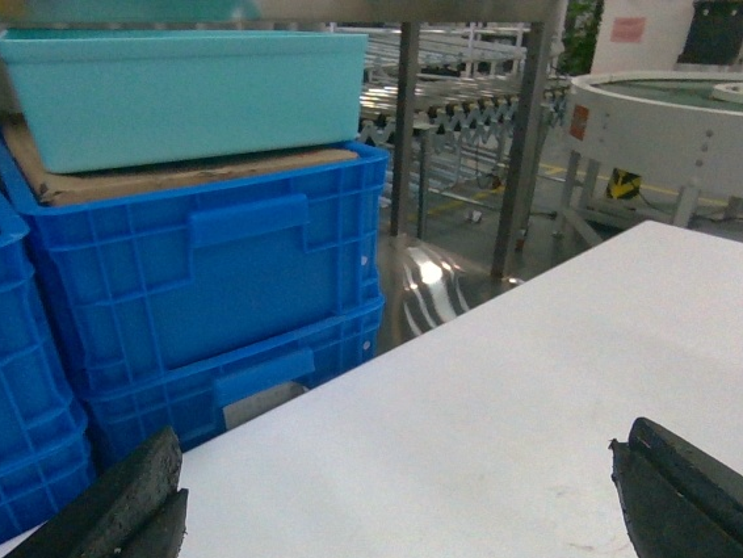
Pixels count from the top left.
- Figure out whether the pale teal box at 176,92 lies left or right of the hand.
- left
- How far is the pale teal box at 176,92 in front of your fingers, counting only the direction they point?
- 409 mm
